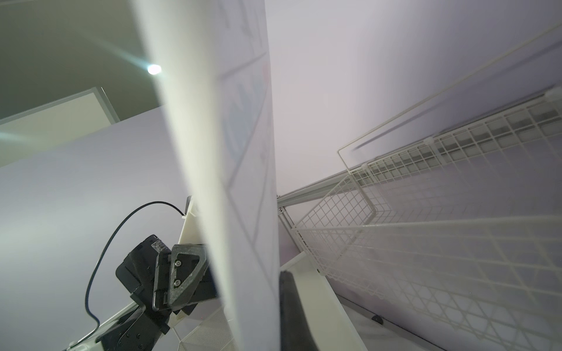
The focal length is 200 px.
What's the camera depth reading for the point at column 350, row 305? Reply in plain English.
About 25.9 in.

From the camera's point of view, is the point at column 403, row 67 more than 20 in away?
Nope

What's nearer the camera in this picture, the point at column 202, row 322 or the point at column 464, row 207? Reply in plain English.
Looks like the point at column 464, row 207.

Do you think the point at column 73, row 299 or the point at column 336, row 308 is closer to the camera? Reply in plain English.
The point at column 336, row 308 is closer to the camera.

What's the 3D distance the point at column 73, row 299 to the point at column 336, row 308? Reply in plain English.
Approximately 28.5 in.

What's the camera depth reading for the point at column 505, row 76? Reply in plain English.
Maybe 6.9 in.

